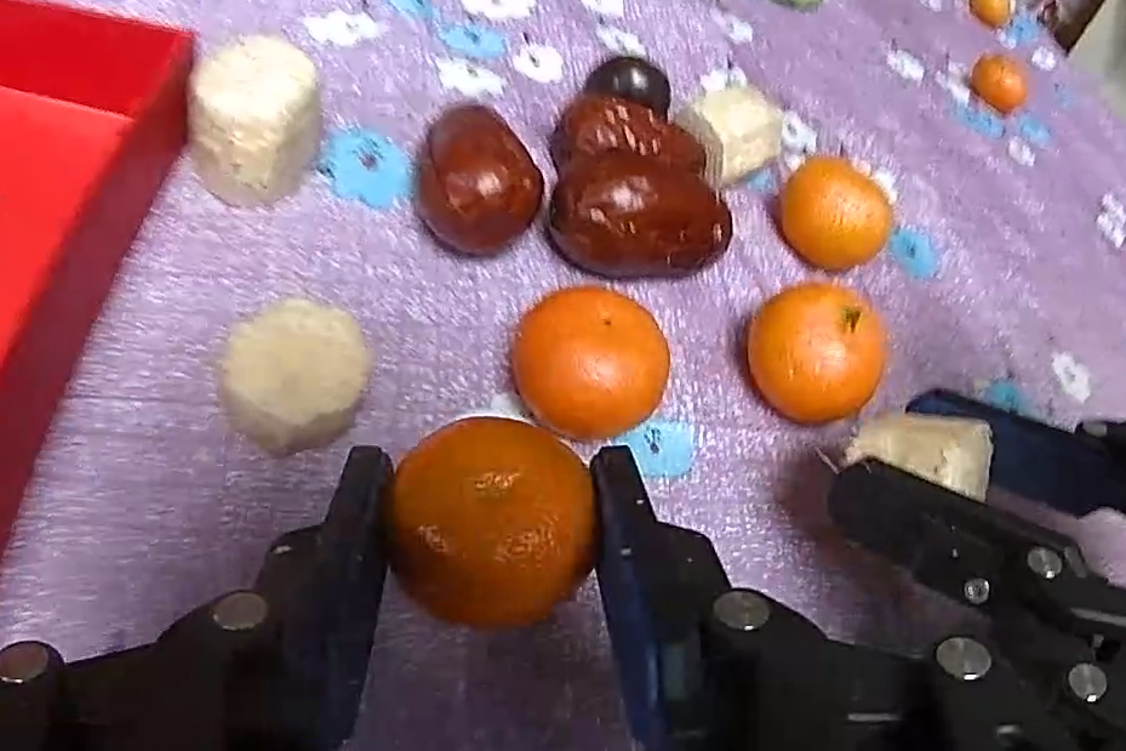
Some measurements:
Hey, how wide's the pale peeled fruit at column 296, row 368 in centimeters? about 2.9 centimeters
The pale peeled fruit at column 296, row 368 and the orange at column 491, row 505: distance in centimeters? about 5.5 centimeters
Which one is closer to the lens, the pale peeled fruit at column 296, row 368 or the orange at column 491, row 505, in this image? the orange
